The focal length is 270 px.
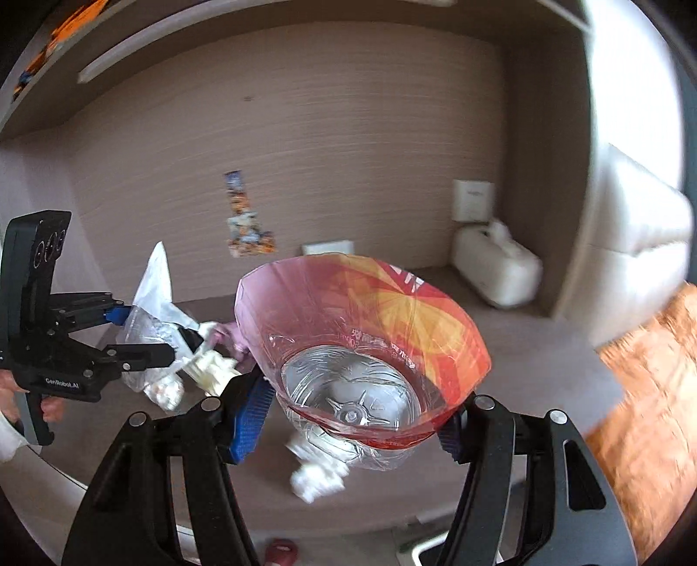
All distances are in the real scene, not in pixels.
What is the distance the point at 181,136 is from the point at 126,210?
193mm

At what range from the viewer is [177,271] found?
47.2 centimetres

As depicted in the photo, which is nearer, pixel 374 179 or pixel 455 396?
pixel 455 396

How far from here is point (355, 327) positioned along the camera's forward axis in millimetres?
78

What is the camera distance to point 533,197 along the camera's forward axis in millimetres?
379

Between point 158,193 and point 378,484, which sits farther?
point 158,193

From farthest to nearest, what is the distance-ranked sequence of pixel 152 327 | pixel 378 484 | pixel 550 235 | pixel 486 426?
pixel 550 235
pixel 378 484
pixel 152 327
pixel 486 426

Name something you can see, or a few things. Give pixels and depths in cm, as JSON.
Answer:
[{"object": "white tissue box", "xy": [497, 270], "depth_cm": 39.2}, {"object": "sticker strip", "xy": [248, 222], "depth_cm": 44.9}, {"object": "grey-brown desk", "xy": [501, 348], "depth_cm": 34.3}, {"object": "bag", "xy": [153, 305], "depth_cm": 16.1}, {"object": "orange-red label", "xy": [370, 344], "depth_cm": 7.8}]

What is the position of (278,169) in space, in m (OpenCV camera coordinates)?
(-0.116, -0.195, 0.407)

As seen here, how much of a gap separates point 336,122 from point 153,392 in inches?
19.22

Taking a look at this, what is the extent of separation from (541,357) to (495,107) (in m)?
0.461

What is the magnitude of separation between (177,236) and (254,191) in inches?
7.21

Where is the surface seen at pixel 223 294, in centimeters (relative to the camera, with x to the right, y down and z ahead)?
(-26.3, 1.9, 51.9)

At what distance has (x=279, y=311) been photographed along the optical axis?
0.079 metres

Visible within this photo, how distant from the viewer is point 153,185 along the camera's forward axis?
1.215 feet

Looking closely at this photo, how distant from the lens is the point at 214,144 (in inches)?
14.21

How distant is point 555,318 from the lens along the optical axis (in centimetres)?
37.4

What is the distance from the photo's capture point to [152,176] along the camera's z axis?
36.1cm
